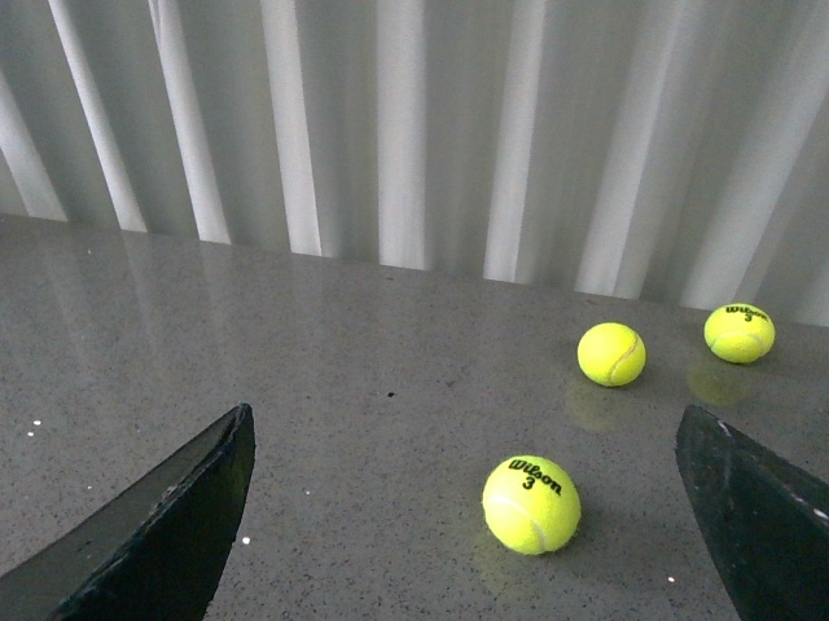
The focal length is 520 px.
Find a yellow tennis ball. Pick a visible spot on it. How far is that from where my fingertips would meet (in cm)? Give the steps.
Where the fingertips would meet: pixel (459, 426), depth ≈ 10.2 cm
Yellow tennis ball: pixel (738, 329), depth ≈ 58.1 cm
Ahead = object depth - fingertip depth = 58.1 - 10.2 = 47.9 cm
Right of the fingertips ≈ 35.9 cm
Down from the fingertips ≈ -0.9 cm
Total distance = √(ahead² + right² + down²) = √(47.9² + 35.9² + (-0.9)²) = 59.9 cm
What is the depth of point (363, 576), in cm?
35.9
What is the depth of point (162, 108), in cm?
72.7
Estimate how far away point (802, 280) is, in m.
0.647
